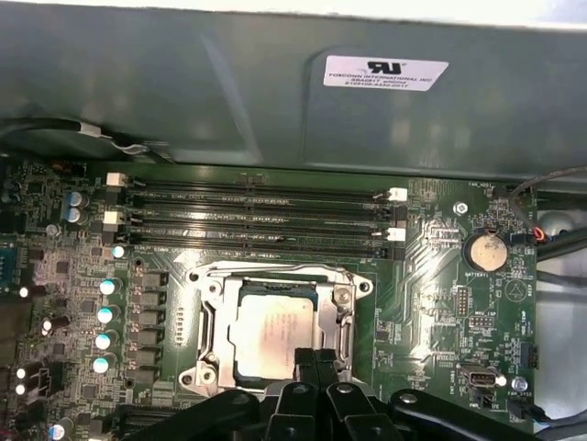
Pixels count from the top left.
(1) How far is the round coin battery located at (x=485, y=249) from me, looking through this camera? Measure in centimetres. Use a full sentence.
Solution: In camera coordinates, the round coin battery located at (x=485, y=249) has a depth of 19.6 cm.
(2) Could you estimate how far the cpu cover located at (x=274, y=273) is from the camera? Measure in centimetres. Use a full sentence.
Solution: The cpu cover located at (x=274, y=273) has a depth from the camera of 19.9 cm.
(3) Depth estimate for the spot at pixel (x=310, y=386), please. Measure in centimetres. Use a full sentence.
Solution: The z-distance from the camera to the spot at pixel (x=310, y=386) is 11.7 cm.
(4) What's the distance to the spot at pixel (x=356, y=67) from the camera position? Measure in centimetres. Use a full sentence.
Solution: The camera sees the spot at pixel (x=356, y=67) at a depth of 9.4 cm.
